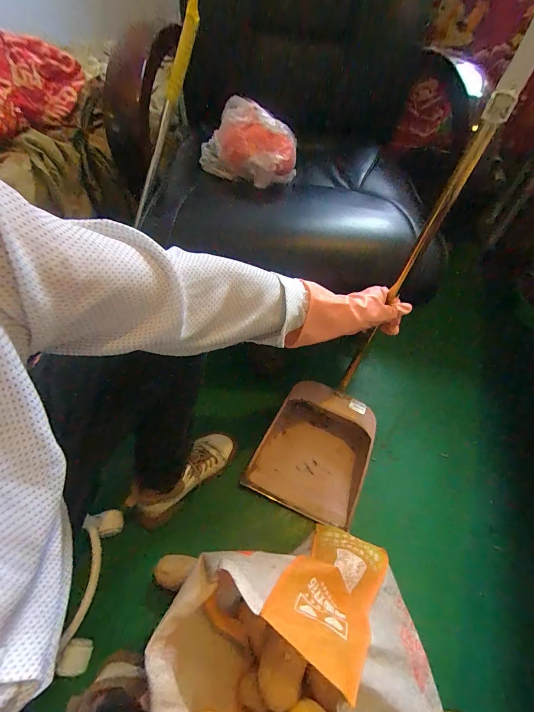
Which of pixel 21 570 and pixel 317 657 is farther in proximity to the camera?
pixel 317 657

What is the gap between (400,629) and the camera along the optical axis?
569 millimetres

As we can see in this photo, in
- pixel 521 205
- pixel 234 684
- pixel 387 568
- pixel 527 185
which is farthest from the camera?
pixel 527 185

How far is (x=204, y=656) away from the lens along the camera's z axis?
0.559m

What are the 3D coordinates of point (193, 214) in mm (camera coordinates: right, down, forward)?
(-169, -327, 763)

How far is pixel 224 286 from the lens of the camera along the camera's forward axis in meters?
0.370

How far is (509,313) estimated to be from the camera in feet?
2.912

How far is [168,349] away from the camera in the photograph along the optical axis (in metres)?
0.372

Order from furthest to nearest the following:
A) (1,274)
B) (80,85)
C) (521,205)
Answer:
(521,205) > (80,85) > (1,274)

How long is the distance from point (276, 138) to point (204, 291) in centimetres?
40.3

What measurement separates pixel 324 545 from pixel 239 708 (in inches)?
10.64

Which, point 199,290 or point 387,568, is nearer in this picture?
point 199,290

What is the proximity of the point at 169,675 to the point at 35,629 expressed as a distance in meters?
0.279

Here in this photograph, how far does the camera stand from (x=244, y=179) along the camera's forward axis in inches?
25.93

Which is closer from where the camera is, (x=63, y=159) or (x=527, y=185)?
(x=63, y=159)

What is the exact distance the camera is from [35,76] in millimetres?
709

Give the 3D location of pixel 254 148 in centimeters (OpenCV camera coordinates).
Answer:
(-2.2, -37.5, 59.9)

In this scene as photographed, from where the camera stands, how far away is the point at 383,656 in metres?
0.492

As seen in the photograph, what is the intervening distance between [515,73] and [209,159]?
0.522m

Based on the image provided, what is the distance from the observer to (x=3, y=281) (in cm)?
21.8

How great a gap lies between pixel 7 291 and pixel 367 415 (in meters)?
0.728

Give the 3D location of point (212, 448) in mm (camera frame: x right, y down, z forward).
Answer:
(-121, 208, 745)

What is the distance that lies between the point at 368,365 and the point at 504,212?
94.5cm
